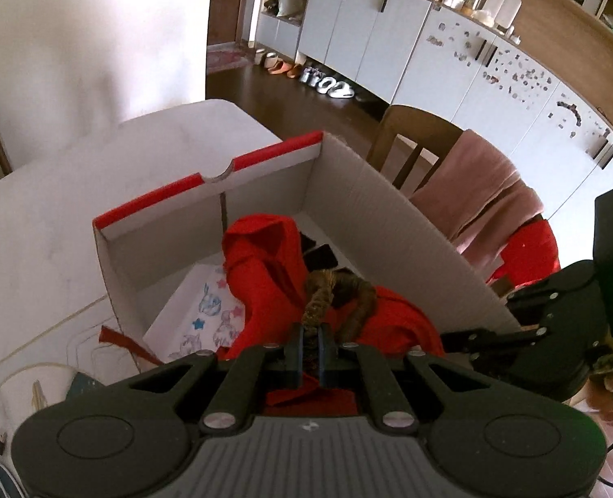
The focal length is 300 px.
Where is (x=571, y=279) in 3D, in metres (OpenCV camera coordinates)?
(0.189, 0.020, 0.156)

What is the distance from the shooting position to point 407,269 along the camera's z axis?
25.0 centimetres

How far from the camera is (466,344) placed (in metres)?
0.202

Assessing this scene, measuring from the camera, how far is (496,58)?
3.744ft

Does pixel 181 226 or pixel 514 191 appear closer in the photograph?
pixel 181 226

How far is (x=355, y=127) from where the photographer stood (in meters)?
1.928

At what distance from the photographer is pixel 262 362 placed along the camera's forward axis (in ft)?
0.289

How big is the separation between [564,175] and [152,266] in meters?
1.806

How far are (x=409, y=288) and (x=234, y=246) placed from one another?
15.3 centimetres

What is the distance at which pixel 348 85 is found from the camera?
80.70 inches

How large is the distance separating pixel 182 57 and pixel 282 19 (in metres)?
1.693

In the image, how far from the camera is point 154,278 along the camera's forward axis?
25.8 centimetres

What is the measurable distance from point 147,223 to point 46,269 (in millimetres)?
171

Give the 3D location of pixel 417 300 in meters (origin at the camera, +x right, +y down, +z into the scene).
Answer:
(0.097, 0.044, 0.253)

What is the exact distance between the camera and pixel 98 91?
0.803 meters

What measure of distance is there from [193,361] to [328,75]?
2459 millimetres

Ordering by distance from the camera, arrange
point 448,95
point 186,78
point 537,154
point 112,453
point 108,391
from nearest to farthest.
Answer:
point 112,453
point 108,391
point 186,78
point 537,154
point 448,95

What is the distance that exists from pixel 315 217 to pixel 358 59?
2001mm

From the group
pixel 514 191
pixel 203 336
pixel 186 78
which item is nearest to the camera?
pixel 203 336

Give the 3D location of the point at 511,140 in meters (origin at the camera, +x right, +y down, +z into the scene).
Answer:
(1.116, -0.604, 1.321)

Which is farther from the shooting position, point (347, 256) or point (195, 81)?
point (195, 81)

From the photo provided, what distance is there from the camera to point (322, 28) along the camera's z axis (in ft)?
6.119

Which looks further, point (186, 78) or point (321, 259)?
point (186, 78)
